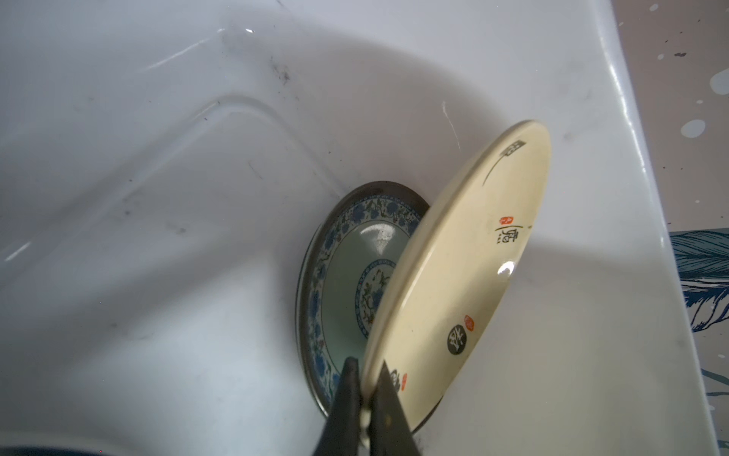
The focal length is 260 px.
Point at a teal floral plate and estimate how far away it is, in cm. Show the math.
Pixel: (346, 276)
Endpoints: (306, 378), (386, 181)
Size in the image = sqrt((386 - 306)**2 + (378 - 181)**2) = 213 px
Physical size ~ 12.0 cm
Distance = focal length * physical size / size in the image = 260 * 12.0 / 213 = 14.6 cm
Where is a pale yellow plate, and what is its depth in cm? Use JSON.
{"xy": [465, 268], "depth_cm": 15.2}
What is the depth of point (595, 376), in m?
0.149
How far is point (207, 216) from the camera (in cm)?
12.7
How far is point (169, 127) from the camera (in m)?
0.120
